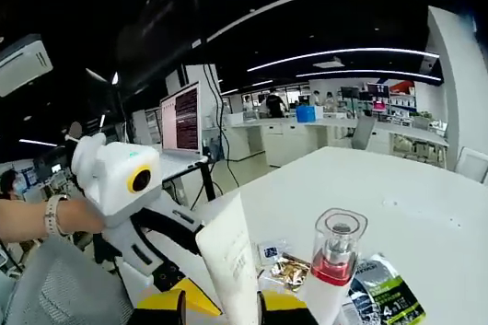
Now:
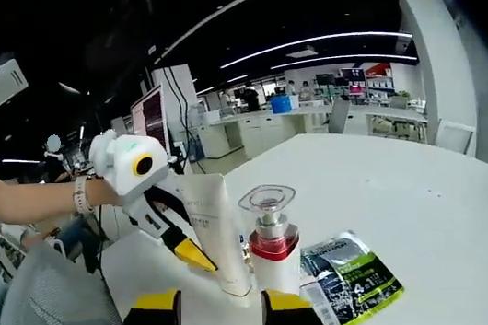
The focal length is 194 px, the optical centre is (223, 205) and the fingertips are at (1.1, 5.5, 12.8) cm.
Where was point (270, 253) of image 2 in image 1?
[333, 278]
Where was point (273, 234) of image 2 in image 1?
[339, 260]
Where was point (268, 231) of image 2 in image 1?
[335, 256]
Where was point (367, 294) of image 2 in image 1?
[394, 317]
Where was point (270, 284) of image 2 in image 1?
[321, 307]
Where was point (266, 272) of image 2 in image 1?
[325, 295]
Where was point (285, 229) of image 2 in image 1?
[349, 257]
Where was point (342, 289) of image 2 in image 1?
[373, 311]
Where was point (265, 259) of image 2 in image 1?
[327, 283]
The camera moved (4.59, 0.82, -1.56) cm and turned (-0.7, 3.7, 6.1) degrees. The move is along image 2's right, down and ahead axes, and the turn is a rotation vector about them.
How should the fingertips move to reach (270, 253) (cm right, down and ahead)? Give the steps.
Same point in image 1: (333, 278)
Lens distortion: too large to triangulate
Estimated depth ≈ 14.7 cm
Right of the camera ≈ 3.7 cm
Down from the camera ≈ 3.8 cm
From the fingertips = (right, down, depth) - fingertips = (3.7, 3.8, 14.7) - (1.1, 5.5, 12.8) = (2.6, -1.7, 1.9) cm
Between the fingers? no
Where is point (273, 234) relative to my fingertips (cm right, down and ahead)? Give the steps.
Same point in image 1: (339, 260)
Lens distortion: too large to triangulate
Estimated depth ≈ 14.7 cm
Right of the camera ≈ 3.9 cm
Down from the camera ≈ 2.3 cm
From the fingertips = (right, down, depth) - fingertips = (3.9, 2.3, 14.7) - (1.1, 5.5, 12.8) = (2.8, -3.2, 1.9) cm
Between the fingers? no
